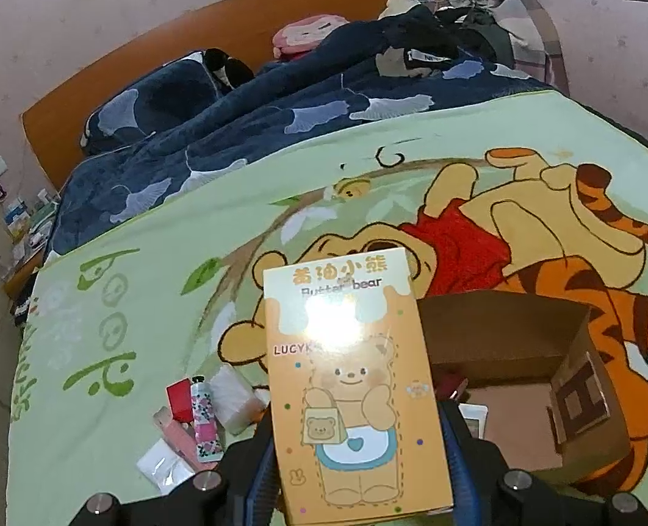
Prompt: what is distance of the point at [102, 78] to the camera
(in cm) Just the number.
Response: 129.3

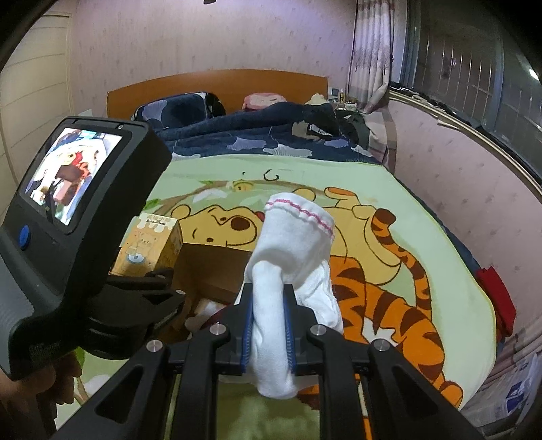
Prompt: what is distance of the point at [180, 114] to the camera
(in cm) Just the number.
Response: 129.7

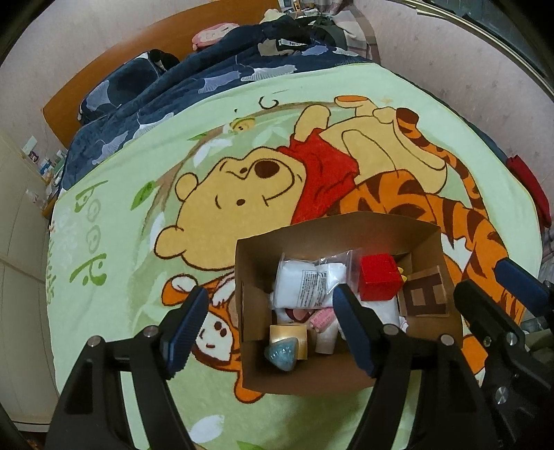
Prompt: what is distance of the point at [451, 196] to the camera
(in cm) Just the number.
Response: 36.6

